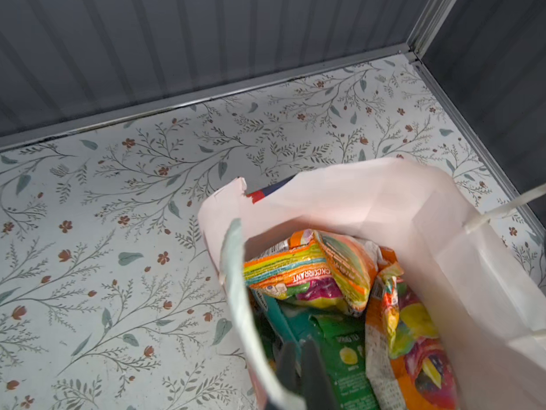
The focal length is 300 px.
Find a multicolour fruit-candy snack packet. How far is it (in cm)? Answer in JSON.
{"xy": [317, 270], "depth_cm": 22.6}
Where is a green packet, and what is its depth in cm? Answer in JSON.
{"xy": [299, 324], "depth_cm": 22.5}
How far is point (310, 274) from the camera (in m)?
0.226
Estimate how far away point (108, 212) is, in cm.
43.2
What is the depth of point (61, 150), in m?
0.461
